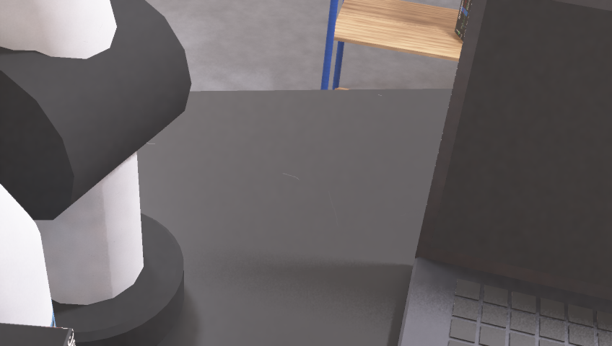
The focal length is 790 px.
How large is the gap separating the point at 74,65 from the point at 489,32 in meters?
0.270

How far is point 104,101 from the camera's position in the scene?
1.269 feet

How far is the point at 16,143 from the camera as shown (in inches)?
15.03

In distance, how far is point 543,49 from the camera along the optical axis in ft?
1.678

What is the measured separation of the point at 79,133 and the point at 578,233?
341 millimetres

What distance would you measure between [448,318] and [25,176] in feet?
0.924

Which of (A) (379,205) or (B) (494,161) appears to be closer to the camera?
(B) (494,161)

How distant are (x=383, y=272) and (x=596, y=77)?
0.641 feet

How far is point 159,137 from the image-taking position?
67.3 centimetres

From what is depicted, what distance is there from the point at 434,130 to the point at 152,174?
10.09 inches

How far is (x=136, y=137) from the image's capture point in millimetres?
418

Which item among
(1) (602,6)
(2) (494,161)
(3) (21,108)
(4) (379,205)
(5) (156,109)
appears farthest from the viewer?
(4) (379,205)

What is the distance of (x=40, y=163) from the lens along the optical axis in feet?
1.253

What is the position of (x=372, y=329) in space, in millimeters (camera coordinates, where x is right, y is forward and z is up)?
(44, 524, -104)

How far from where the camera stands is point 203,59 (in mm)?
2435

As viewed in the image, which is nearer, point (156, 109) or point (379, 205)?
point (156, 109)

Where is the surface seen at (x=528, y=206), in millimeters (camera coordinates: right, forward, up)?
(152, 540, -23)

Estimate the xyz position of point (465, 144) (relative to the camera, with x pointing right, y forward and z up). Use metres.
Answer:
(0.108, 0.537, 0.019)

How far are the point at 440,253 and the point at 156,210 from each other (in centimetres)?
21.4

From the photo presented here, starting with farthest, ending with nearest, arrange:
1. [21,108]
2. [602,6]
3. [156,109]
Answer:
[602,6], [156,109], [21,108]

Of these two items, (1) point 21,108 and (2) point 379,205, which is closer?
(1) point 21,108

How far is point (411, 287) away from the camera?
540 millimetres

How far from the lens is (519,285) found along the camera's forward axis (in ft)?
1.805
